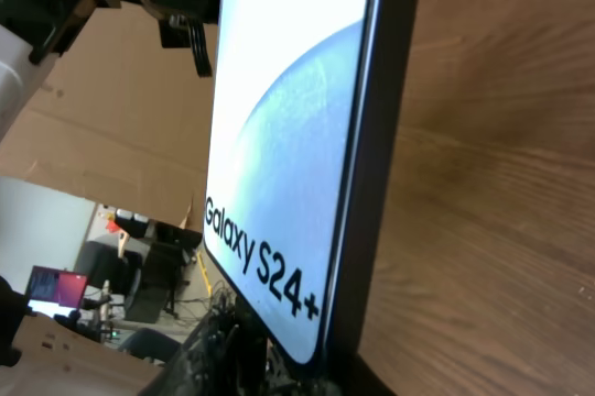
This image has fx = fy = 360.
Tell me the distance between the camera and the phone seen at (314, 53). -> The phone sits about 6.1 cm away.
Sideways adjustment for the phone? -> It's 0.7 cm right.
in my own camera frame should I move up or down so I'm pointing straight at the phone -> That's a move up.
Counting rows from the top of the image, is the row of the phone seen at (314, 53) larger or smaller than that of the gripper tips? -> The row number is smaller for the phone seen at (314, 53).
